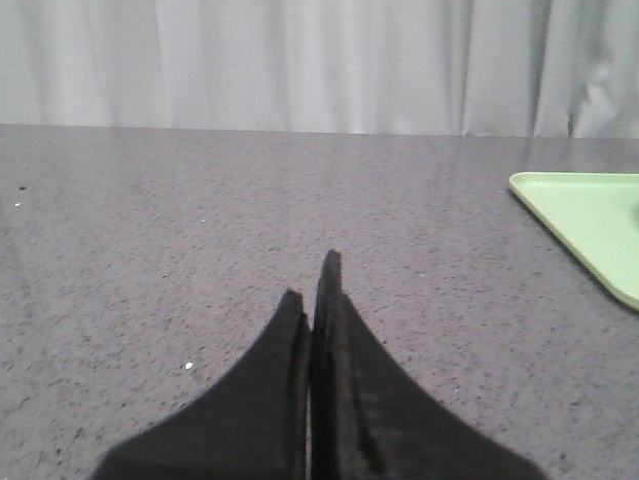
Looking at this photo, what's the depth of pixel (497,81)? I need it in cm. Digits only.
72.6
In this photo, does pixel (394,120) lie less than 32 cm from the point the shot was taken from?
No.
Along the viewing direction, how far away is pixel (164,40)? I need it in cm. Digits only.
69.6
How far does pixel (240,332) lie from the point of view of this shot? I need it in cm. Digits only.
33.1
